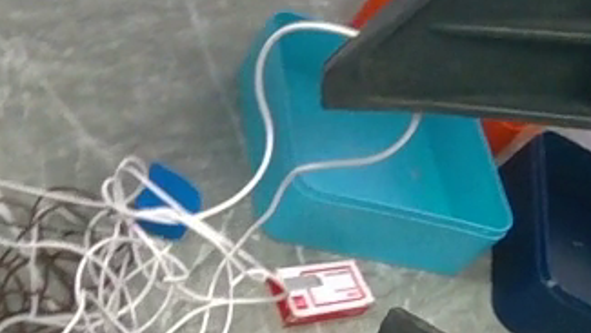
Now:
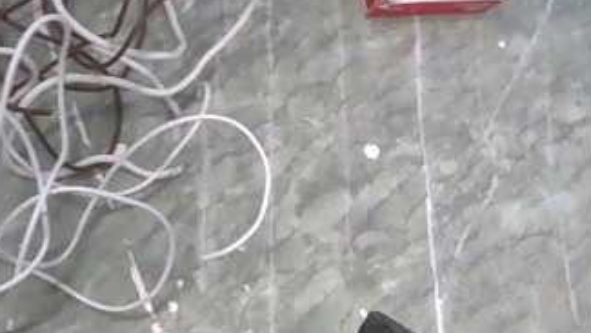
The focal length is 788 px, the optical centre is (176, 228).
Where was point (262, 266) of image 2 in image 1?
out of view
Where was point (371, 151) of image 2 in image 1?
out of view
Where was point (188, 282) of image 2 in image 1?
out of view
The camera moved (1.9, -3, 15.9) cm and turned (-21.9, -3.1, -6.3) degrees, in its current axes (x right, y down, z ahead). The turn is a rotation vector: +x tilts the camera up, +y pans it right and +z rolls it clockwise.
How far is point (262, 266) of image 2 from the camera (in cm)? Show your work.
Same point in image 1: out of view, so can't triangulate
Estimated depth ≈ 30.2 cm
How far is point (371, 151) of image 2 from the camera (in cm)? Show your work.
Same point in image 1: out of view, so can't triangulate
Estimated depth ≈ 33.0 cm
